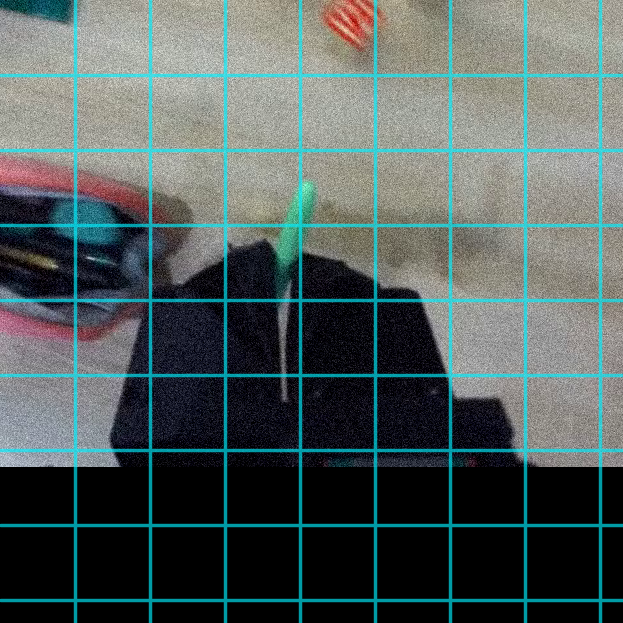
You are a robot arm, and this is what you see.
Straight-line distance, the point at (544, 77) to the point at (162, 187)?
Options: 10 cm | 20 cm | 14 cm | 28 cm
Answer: 28 cm
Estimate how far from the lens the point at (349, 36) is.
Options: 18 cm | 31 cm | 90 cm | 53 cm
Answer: 31 cm
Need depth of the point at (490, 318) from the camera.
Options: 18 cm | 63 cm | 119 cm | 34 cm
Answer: 34 cm
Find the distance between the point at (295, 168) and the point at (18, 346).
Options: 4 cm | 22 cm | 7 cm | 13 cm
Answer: 22 cm
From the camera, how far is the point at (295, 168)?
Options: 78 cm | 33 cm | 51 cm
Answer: 33 cm
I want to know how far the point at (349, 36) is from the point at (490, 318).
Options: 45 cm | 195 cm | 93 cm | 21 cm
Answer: 21 cm
